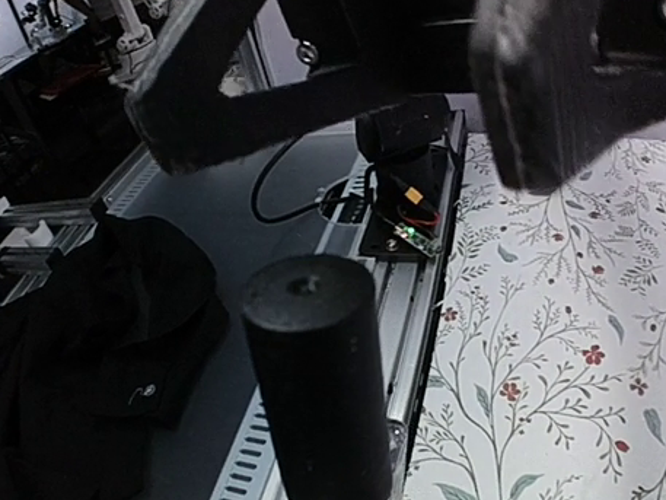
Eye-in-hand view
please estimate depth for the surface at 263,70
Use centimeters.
72.2 centimeters
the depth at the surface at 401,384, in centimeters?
37.6 centimeters
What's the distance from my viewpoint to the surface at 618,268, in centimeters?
40.8 centimeters
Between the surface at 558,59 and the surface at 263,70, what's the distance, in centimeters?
73.8 centimeters
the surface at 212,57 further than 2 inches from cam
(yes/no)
yes
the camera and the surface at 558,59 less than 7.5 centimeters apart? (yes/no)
yes
